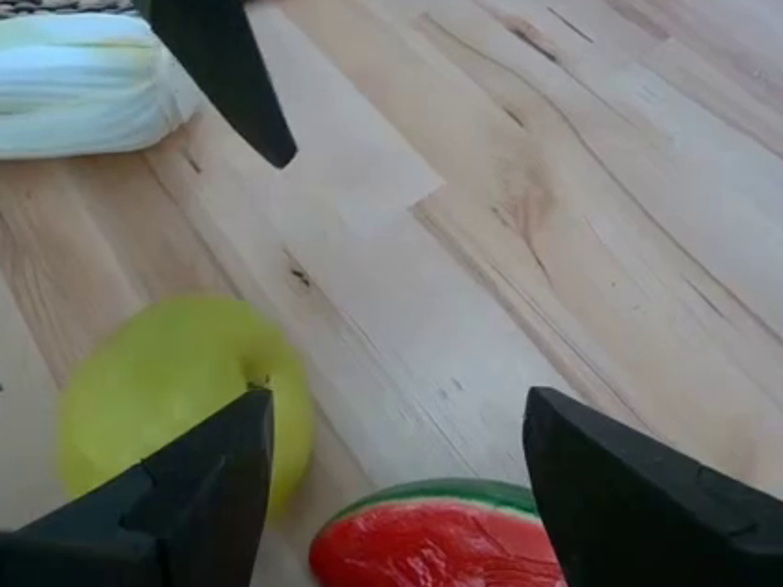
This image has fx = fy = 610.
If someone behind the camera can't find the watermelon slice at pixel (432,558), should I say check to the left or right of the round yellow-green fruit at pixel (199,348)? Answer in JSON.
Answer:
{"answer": "right"}
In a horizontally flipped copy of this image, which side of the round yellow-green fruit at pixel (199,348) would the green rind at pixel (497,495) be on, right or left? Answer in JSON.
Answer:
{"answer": "left"}
